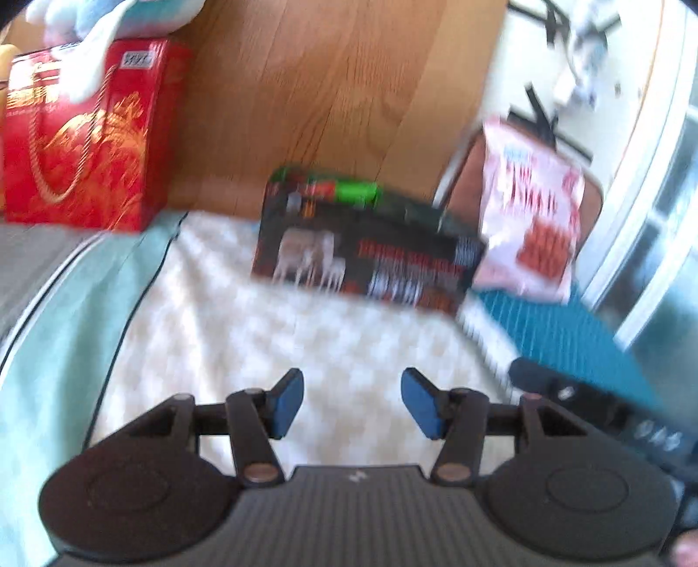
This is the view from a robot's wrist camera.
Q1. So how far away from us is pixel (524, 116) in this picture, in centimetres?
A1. 39cm

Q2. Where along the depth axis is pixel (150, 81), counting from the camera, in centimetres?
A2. 19cm

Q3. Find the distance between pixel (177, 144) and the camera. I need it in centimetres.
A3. 31cm

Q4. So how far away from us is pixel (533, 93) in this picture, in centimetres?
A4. 36cm

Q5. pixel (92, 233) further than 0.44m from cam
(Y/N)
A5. N

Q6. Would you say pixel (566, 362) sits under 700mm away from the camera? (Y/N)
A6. Y

